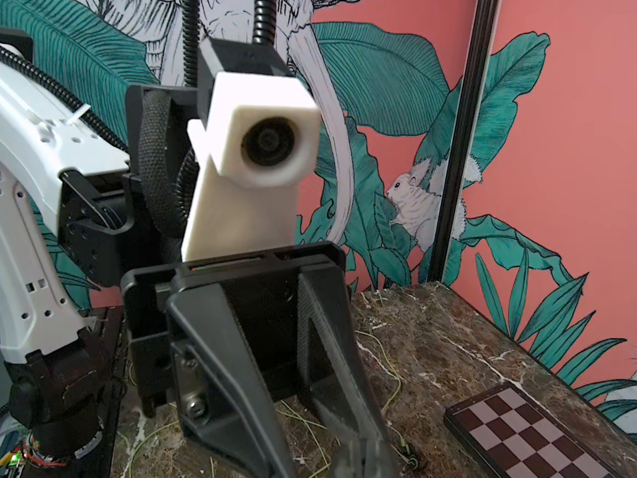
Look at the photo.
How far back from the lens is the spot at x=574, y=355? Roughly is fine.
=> 637 mm
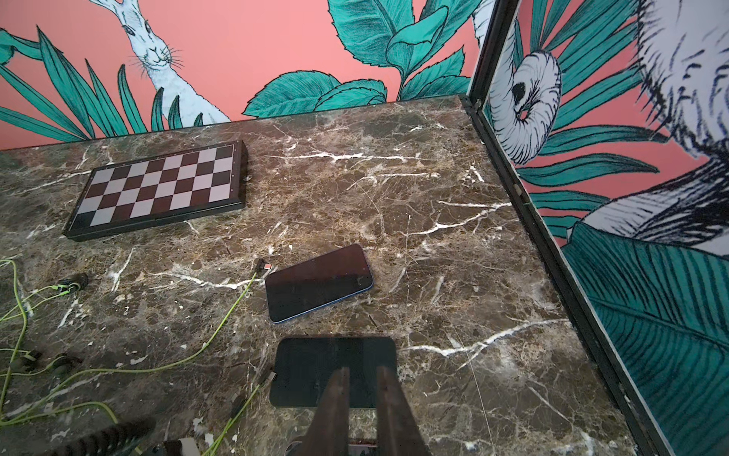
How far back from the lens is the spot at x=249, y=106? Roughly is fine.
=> 600 mm
